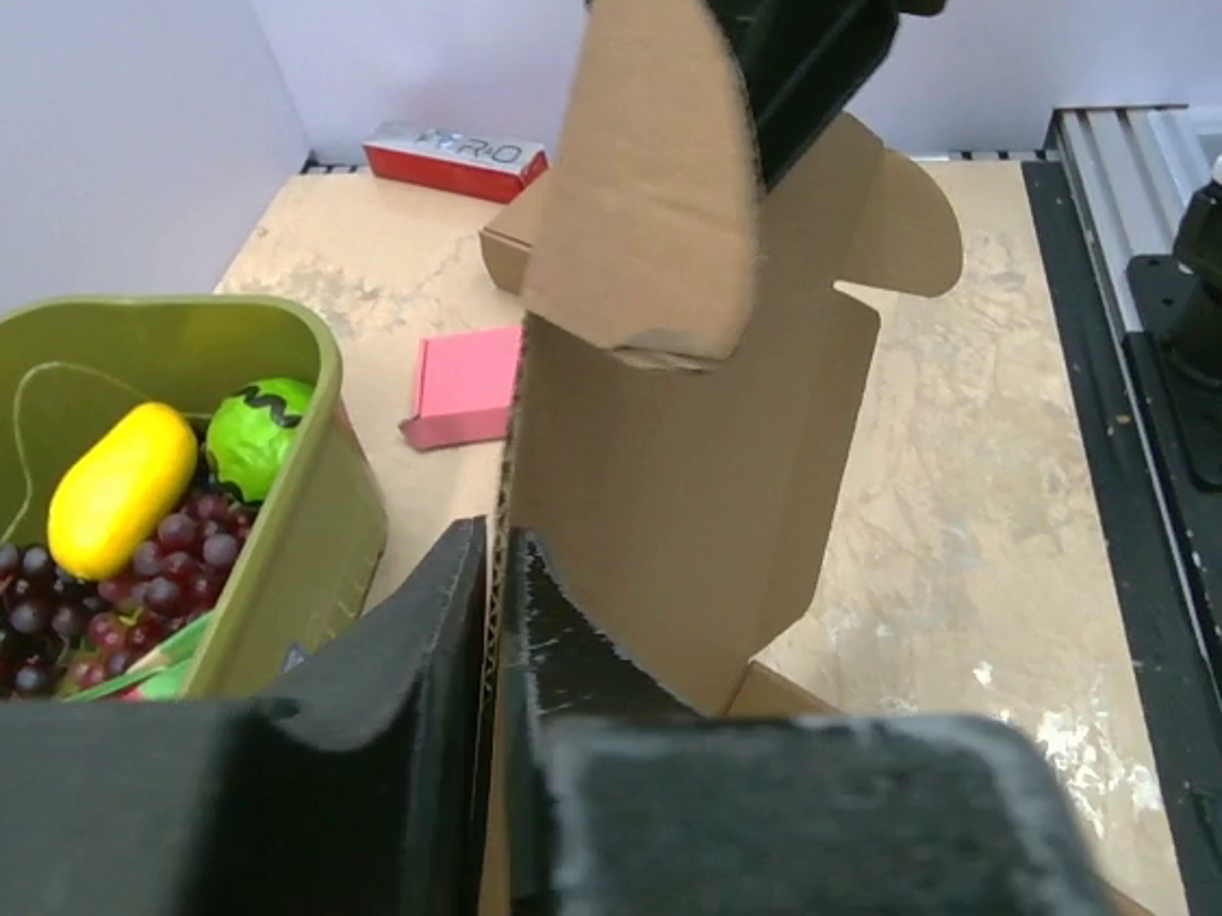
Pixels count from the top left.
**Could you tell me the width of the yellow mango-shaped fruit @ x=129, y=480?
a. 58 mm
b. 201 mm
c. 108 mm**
a.

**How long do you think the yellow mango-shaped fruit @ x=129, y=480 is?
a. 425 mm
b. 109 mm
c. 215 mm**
b.

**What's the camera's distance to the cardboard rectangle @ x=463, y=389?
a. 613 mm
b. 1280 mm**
a.

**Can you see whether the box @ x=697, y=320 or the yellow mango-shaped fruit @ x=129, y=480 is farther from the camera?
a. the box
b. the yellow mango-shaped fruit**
b.

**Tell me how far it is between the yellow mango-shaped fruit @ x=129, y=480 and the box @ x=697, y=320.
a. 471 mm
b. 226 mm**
a.

